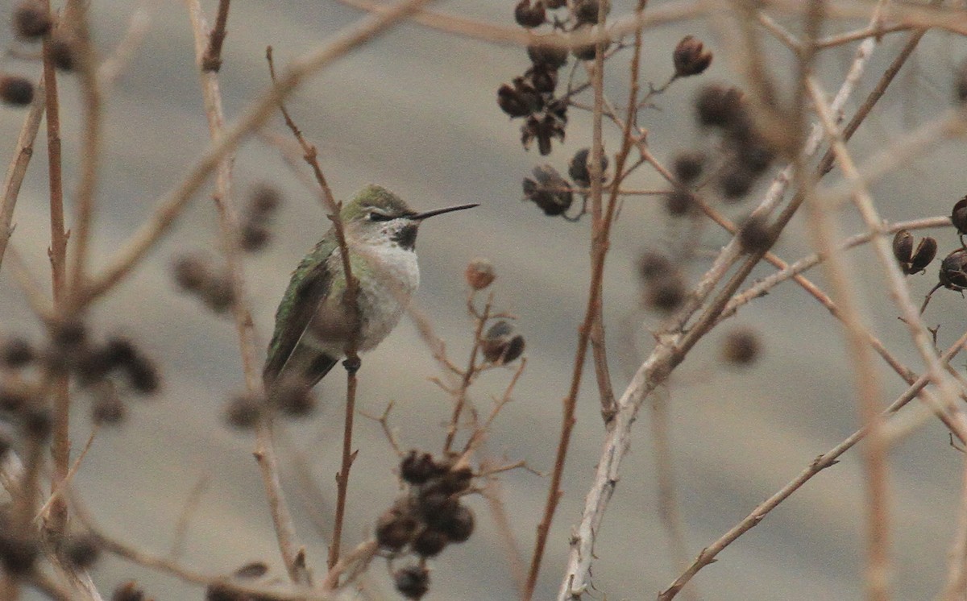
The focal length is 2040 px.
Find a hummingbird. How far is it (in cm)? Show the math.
Location: (325, 289)
Edges: (270, 395), (407, 206)
Size in the image = sqrt((407 - 270)^2 + (395 - 206)^2) = 233 px
Real size: about 5.8 cm
Distance = focal length * real size / size in the image = 2040 * 5.8 / 233 = 50.8 cm
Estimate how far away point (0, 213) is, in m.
0.334
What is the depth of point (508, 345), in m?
0.340
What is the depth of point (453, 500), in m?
0.298
